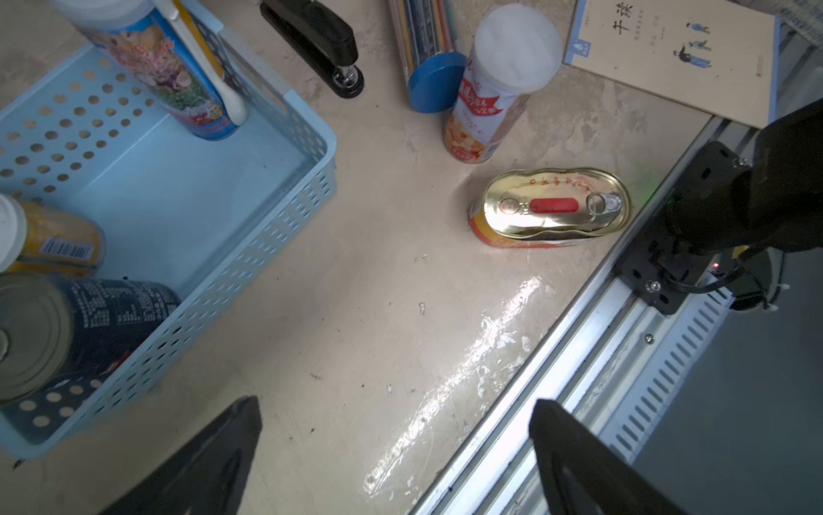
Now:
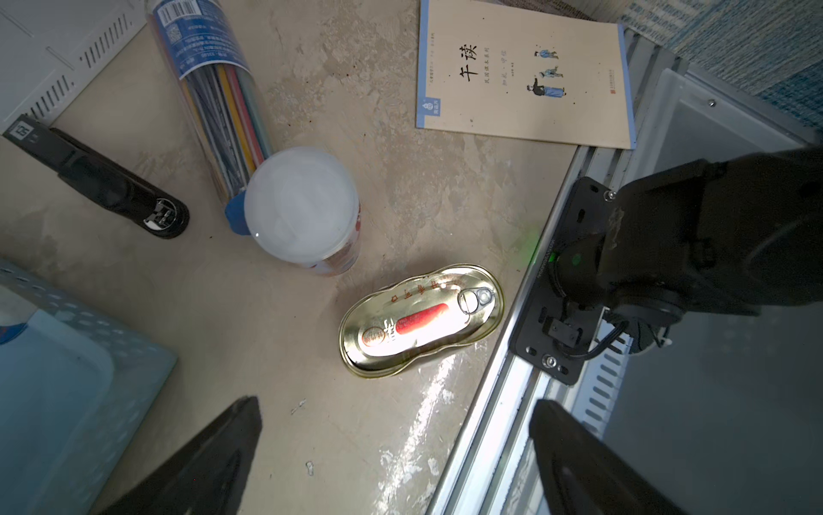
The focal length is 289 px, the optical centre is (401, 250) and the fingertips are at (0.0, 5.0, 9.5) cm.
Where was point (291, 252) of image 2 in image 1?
[507, 77]
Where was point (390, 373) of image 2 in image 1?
[518, 240]
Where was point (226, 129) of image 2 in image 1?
[426, 10]
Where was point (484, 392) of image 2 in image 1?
[582, 299]
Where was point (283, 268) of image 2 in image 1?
[431, 145]
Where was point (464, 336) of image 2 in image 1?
[587, 231]
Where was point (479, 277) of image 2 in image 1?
[610, 186]
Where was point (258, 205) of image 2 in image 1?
[486, 36]
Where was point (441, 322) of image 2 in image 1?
[569, 213]
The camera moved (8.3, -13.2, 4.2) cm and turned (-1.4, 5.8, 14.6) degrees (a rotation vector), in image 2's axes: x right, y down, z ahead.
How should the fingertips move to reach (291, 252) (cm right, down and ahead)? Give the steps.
In image 1: (507, 77)
Lens distortion: small
Corrected for the turn = (507, 77) rotated by (1.4, -5.8, -14.6) degrees = (430, 54)
Disparity in y = 54 - 252 = -198 px
Pixels from centre = 54 - 250 = -196 px
Depth = (focal length · move down - pixels from centre · move ahead) / disparity = (289 · (-13.2) - (-196) · 4.2) / (-198) = (-3814.8 - (-823.2)) / (-198) = -2991.6 / (-198) = 15.1 cm
Right of the camera = (x - centre x) · depth / focal length = (291 - 401) · 15.1 / 289 = -5.7 cm
Down from the camera = (y - centre y) · depth / focal length = (252 - 250) · 15.1 / 289 = 0.1 cm
Offset = (right, down, depth) - fingertips = (-5.7, 0.1, 15.1) - (0.0, 5.0, 9.5) = (-5.7, -4.9, 5.6) cm
If I closed now, would that point be between the fingertips? no
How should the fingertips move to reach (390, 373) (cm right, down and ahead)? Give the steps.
In image 1: (518, 240)
Lens distortion: small
Corrected for the turn = (518, 240) rotated by (1.4, -5.8, -14.6) degrees = (479, 209)
Disparity in y = 209 - 373 = -164 px
Pixels from centre = 209 - 250 = -41 px
Depth = (focal length · move down - pixels from centre · move ahead) / disparity = (289 · (-13.2) - (-41) · 4.2) / (-164) = (-3814.8 - (-172.2)) / (-164) = -3642.6 / (-164) = 22.2 cm
Right of the camera ≈ -0.8 cm
Down from the camera ≈ 8.8 cm
Offset = (right, down, depth) - fingertips = (-0.8, 8.8, 22.2) - (0.0, 5.0, 9.5) = (-0.8, 3.8, 12.7) cm
If I closed now, would that point be between the fingertips? no
